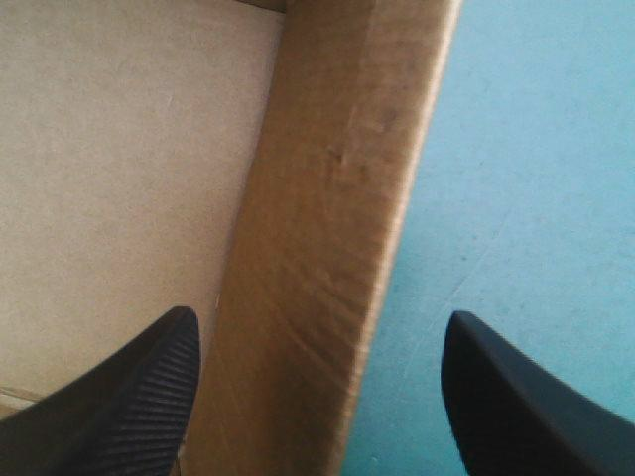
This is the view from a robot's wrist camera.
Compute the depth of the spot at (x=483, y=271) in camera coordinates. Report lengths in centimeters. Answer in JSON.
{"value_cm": 20}
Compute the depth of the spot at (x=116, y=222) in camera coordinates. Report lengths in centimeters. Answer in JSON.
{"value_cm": 19}
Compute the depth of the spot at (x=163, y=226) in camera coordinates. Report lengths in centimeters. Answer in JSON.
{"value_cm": 19}
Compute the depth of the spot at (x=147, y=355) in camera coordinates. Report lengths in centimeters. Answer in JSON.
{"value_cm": 9}
